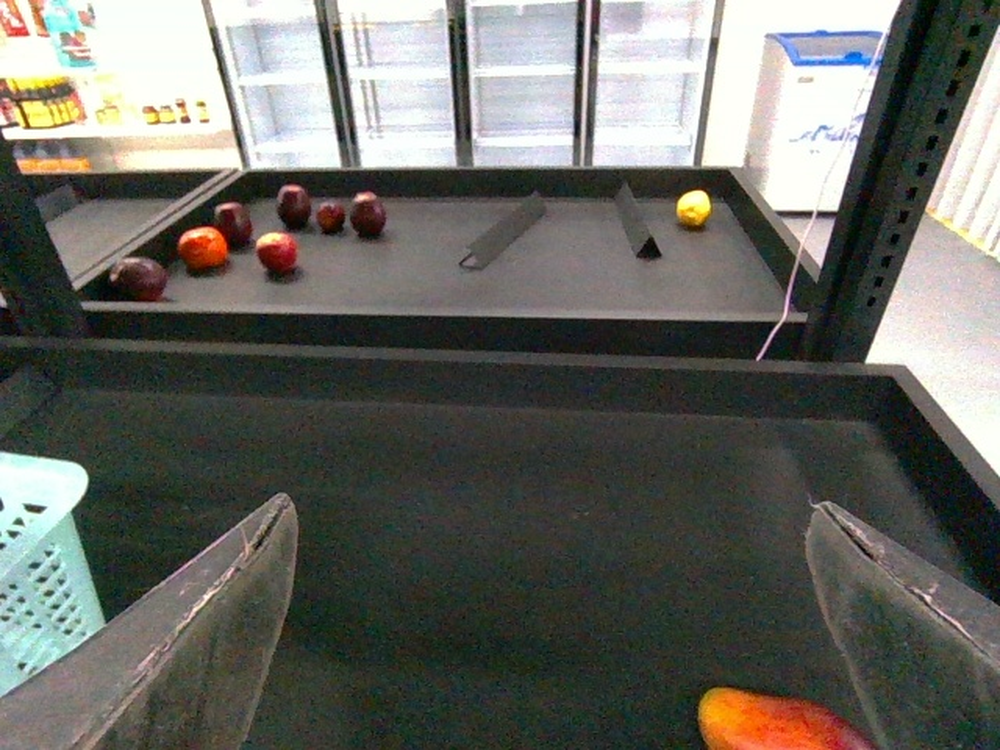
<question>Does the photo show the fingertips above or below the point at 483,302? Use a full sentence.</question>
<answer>In the photo, the fingertips are below the point at 483,302.</answer>
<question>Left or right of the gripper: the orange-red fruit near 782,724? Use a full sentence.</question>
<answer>Relative to the gripper, the orange-red fruit near 782,724 is on the right.</answer>
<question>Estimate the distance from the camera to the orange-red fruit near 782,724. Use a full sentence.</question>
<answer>From the look of it, the orange-red fruit near 782,724 is 43.2 centimeters from the camera.</answer>
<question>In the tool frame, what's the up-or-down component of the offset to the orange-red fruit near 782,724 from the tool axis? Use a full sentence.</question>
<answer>In tool coordinates, the vertical delta from the gripper's pointing axis to the orange-red fruit near 782,724 is 35.4 centimeters down.</answer>
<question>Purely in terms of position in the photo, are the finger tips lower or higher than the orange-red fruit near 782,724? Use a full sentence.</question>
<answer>In the photo, the finger tips appear higher than the orange-red fruit near 782,724.</answer>
